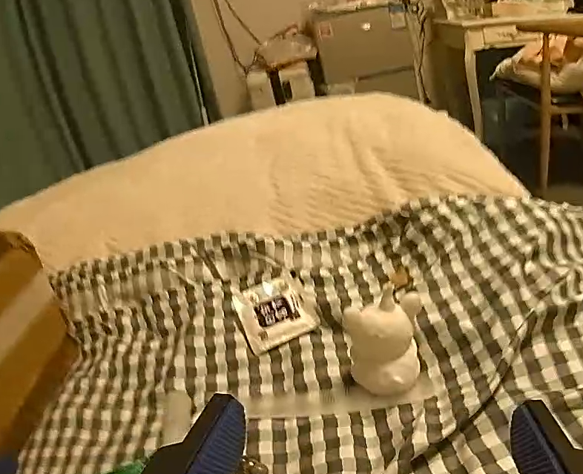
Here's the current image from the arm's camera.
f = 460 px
Prompt: Guess how far the point at 542,33 is from the lens. Give it in centimetres. Return JSON.
Response: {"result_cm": 132}

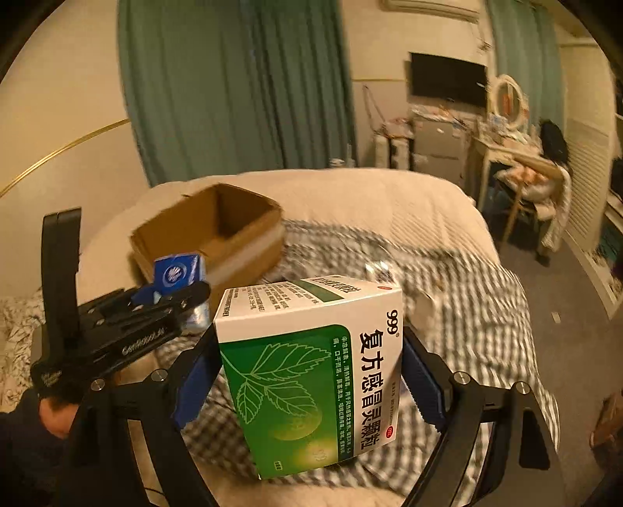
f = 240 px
Prompt: Guess how far the point at 483,127 is from the lens. Give it in centimetres. Return JSON.
Response: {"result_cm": 142}

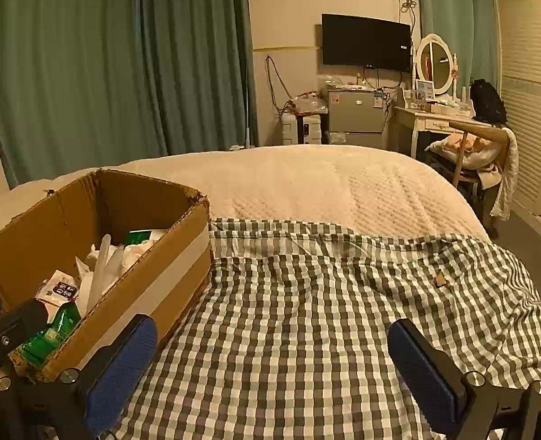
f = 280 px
Prompt: Guess how far the point at 196,62 is from the lens. Give it in centimetres. Return JSON.
Response: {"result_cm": 196}

